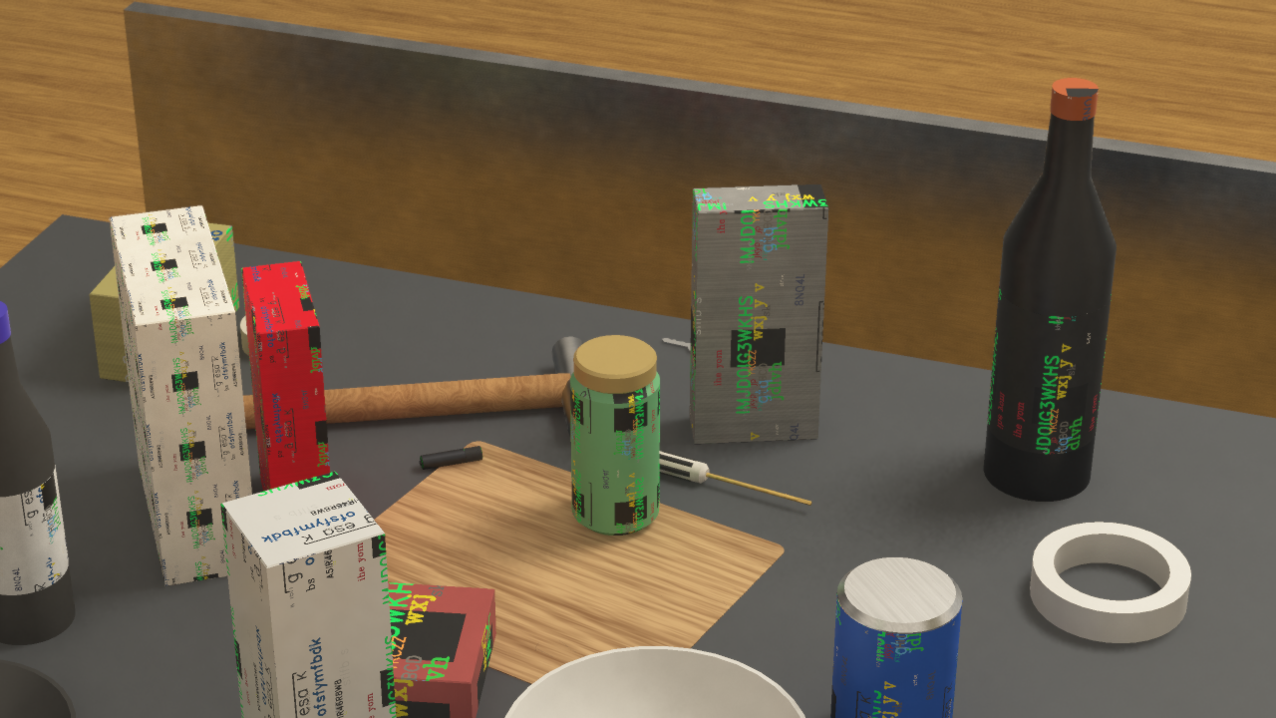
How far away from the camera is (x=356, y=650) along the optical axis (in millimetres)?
1421

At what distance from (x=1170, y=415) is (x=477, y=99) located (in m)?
0.651

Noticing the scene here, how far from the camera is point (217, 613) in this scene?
1.644 m

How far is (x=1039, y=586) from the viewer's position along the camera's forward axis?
1.640m

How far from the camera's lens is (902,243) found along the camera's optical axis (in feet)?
6.760

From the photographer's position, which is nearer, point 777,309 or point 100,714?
point 100,714

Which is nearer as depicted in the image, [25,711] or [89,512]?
[25,711]

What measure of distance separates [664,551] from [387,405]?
0.848 ft

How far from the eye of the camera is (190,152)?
7.376ft

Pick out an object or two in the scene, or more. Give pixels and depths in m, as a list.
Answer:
- battery (451, 458): 1.789 m
- bottle (1052, 316): 1.682 m

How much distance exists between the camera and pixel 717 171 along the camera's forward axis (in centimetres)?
208.3

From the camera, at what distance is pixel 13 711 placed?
154.2 centimetres

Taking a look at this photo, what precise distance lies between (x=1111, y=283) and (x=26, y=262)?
899 mm

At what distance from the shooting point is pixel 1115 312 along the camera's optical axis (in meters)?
2.029

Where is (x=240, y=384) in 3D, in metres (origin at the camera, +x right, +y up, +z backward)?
(-0.255, -0.016, -1.608)

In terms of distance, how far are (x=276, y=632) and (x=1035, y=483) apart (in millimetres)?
604

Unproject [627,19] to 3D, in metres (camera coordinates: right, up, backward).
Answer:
(-0.018, 0.573, -4.223)

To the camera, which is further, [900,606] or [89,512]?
[89,512]
